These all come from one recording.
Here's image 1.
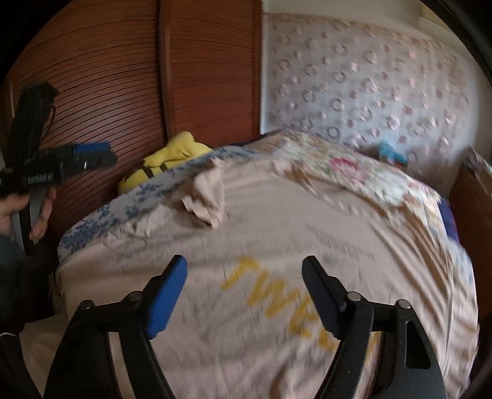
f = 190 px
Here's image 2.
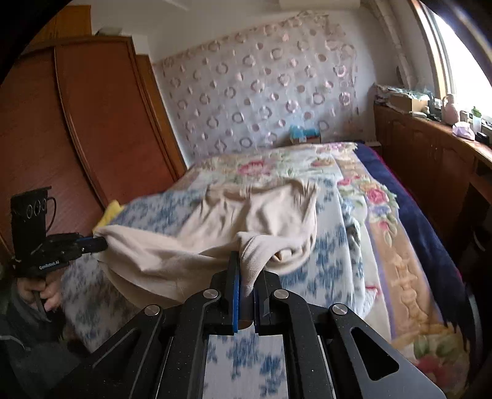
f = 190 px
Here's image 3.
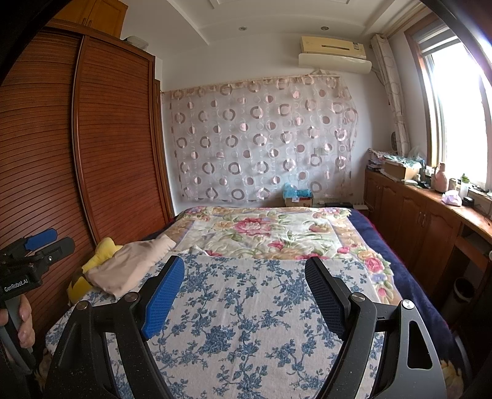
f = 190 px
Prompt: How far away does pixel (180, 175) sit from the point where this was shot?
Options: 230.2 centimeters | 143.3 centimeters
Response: 230.2 centimeters

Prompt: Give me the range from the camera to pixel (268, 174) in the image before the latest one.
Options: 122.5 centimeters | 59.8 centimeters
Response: 122.5 centimeters

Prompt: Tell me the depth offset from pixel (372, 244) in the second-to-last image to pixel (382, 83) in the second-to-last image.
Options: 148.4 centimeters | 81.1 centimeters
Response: 81.1 centimeters

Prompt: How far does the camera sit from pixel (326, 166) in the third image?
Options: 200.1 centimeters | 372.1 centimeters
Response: 200.1 centimeters

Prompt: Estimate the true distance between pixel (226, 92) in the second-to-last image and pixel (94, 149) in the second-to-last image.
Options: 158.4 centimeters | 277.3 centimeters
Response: 158.4 centimeters

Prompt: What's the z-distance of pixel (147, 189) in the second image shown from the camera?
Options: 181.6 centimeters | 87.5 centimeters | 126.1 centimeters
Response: 126.1 centimeters

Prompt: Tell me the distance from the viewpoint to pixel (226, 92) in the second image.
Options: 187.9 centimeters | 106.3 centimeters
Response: 187.9 centimeters

